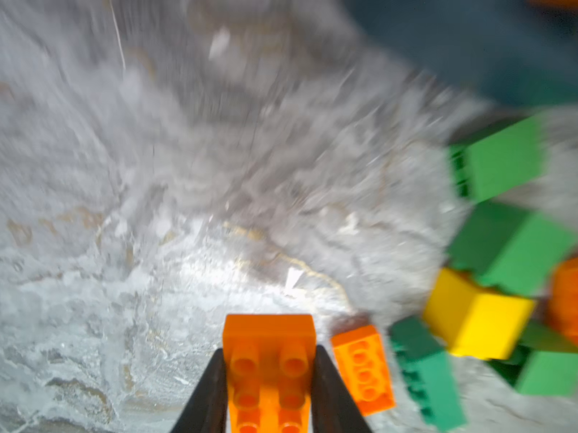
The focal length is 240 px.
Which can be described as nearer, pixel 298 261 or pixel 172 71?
pixel 172 71

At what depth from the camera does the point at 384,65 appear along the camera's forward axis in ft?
0.444

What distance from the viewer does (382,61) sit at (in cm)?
13.5

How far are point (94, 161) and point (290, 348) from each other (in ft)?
0.458

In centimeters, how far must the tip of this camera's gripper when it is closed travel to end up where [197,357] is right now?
10.3

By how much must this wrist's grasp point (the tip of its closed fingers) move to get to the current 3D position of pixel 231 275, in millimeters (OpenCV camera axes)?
(-29, -17, 63)

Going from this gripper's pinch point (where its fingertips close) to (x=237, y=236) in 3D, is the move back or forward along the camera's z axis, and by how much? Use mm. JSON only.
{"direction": "forward", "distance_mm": 57}

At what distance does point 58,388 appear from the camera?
161 mm

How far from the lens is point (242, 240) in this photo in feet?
0.492

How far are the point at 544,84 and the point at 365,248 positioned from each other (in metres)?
0.120

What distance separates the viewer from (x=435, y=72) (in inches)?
5.33

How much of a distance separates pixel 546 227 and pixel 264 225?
0.484 feet

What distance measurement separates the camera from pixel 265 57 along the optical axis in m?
0.128

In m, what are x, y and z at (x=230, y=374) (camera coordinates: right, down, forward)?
(-0.021, 0.052, 0.082)

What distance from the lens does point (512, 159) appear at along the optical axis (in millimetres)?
141

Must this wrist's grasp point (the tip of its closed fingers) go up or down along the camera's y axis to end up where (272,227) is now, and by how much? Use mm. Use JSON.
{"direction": "up", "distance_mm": 47}

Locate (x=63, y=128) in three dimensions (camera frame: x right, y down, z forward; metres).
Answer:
(-0.123, -0.045, 0.123)

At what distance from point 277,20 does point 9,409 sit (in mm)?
310

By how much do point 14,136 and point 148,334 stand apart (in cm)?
13.4

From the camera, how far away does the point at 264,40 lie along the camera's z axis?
126 millimetres

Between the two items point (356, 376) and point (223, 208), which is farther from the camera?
point (356, 376)

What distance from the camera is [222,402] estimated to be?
7.9cm

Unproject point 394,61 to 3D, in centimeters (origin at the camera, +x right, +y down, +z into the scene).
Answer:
(5.4, -7.6, 13.5)

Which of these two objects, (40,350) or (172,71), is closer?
(172,71)

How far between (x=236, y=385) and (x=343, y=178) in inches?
4.44
